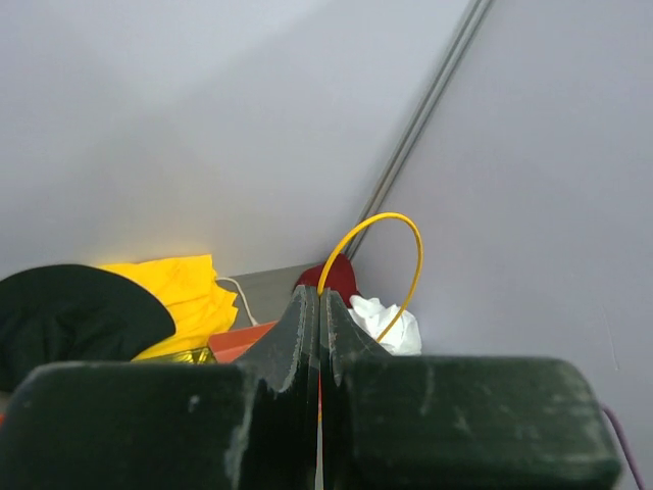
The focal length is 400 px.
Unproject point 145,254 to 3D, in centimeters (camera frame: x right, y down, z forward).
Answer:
(-34.0, 1.4, 74.6)

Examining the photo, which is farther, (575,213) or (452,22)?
(452,22)

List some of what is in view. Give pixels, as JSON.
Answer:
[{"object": "yellow cable", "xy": [379, 217]}]

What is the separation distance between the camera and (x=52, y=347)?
0.57 metres

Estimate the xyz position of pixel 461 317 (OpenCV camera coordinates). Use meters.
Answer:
(0.295, 0.155, 0.878)

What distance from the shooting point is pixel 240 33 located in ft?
1.88

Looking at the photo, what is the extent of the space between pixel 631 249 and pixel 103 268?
0.88 meters

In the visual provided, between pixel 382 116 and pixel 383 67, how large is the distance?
0.11 m

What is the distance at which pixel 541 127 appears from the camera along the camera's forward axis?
0.72 meters

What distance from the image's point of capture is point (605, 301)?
2.181 ft

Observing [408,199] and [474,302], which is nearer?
[474,302]

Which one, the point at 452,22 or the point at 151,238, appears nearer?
the point at 151,238

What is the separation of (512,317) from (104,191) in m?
0.77

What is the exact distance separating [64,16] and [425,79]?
2.129 feet

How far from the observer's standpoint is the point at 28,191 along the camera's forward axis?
55.4cm

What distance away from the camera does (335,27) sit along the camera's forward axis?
2.123ft

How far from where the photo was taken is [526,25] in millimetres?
718

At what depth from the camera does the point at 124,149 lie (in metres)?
0.59
